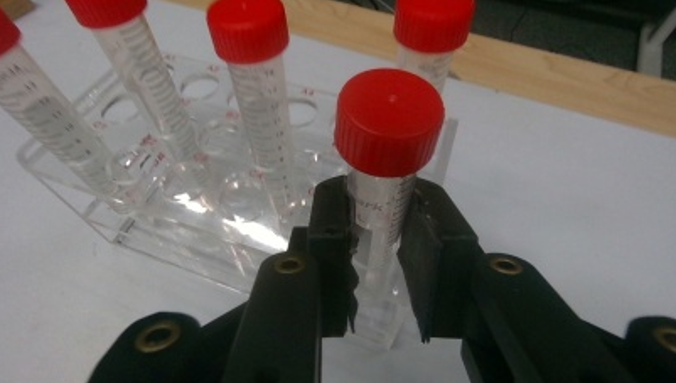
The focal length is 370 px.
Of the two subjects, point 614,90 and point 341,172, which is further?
point 614,90

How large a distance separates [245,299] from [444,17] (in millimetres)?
150

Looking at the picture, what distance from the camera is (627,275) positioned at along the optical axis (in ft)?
0.612

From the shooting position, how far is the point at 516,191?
21.7cm

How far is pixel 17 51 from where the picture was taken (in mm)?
106

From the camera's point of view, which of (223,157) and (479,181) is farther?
(479,181)

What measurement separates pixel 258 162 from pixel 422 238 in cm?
7.8

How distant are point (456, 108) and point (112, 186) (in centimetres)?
21.3

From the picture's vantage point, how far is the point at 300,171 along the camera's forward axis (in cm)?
13.7

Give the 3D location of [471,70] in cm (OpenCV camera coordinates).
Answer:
(11.3, -10.4, 31.0)

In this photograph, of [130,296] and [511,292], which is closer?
[511,292]

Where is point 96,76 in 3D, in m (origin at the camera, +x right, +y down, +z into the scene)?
(-0.183, -0.087, 0.277)

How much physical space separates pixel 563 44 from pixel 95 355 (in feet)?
5.255

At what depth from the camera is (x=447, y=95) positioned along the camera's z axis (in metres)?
0.264

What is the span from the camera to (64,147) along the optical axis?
134mm

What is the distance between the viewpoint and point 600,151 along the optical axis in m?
0.234

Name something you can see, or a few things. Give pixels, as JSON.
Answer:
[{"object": "clear plastic rack", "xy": [150, 218]}]

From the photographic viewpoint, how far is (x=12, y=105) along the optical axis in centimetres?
11.5
